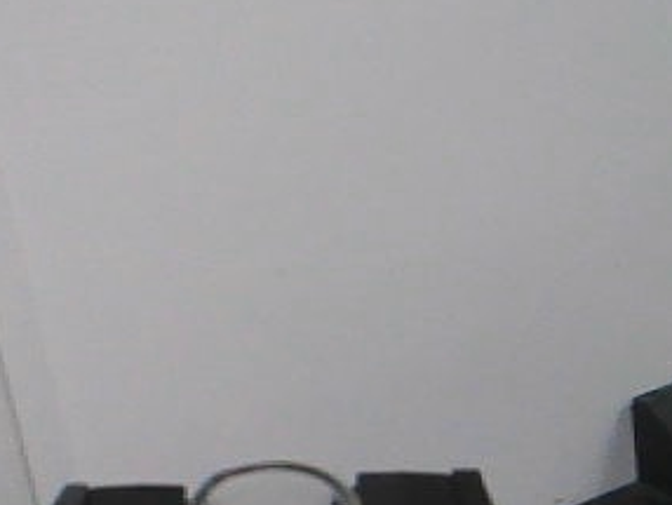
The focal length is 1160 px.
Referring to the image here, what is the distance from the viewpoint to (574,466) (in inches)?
34.51

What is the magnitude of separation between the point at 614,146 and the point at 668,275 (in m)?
0.114

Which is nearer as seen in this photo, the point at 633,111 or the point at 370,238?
the point at 370,238

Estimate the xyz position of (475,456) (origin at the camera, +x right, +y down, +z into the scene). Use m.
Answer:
(0.100, 0.147, 0.838)

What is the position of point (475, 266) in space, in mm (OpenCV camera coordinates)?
(96, 10, 807)

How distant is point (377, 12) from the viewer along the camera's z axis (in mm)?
743

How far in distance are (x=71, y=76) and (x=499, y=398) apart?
0.380 metres

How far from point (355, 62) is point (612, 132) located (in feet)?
0.699

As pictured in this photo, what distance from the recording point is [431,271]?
2.596ft

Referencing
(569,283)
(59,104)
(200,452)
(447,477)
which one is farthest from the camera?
(569,283)

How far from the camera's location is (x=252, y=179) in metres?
0.720

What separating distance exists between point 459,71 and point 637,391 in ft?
0.956

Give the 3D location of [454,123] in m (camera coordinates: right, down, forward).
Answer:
(0.079, -0.086, 0.782)

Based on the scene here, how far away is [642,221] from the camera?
2.850 feet

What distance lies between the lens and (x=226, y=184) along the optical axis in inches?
28.02

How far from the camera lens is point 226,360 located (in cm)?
73.0

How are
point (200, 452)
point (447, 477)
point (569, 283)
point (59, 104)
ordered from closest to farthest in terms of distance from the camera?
point (447, 477) → point (59, 104) → point (200, 452) → point (569, 283)

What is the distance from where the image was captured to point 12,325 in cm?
66.1

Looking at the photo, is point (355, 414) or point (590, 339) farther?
point (590, 339)

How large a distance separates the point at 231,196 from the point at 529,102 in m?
0.228

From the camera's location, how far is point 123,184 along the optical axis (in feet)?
2.235

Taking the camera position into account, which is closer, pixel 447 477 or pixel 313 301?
pixel 447 477
